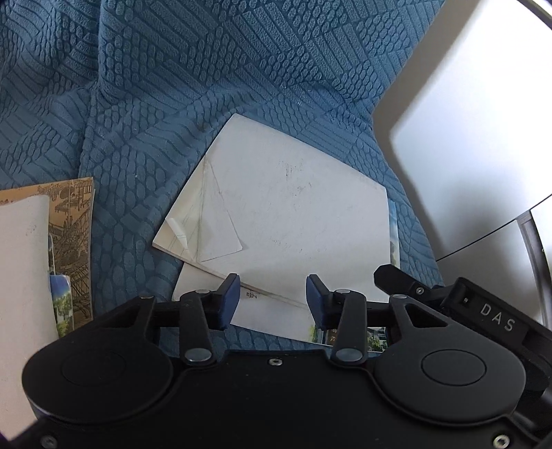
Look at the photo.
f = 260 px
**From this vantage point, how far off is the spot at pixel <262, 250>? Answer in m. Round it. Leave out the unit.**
0.20

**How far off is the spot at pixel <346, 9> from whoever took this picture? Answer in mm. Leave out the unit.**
204

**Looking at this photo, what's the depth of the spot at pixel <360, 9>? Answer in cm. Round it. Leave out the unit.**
20

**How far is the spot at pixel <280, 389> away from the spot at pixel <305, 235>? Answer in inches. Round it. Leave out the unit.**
7

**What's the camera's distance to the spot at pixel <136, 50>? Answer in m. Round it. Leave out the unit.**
0.19

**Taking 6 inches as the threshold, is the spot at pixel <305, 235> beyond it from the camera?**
yes

